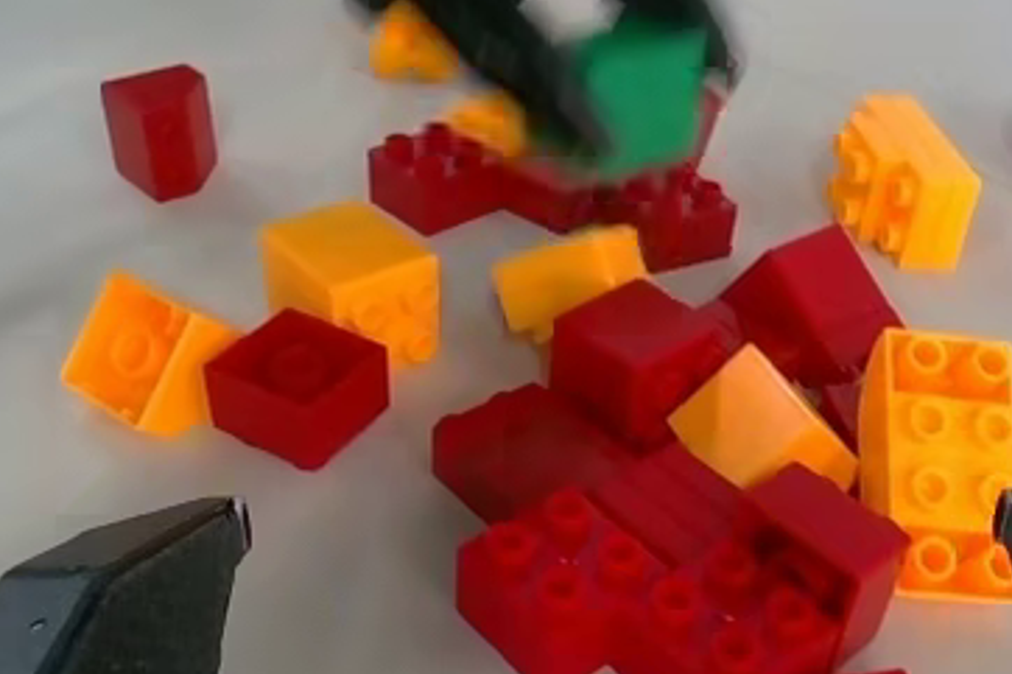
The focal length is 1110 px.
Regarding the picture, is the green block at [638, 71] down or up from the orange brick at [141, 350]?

up

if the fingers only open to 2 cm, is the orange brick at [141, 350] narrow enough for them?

no

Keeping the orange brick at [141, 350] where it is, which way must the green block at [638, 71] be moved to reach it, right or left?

left

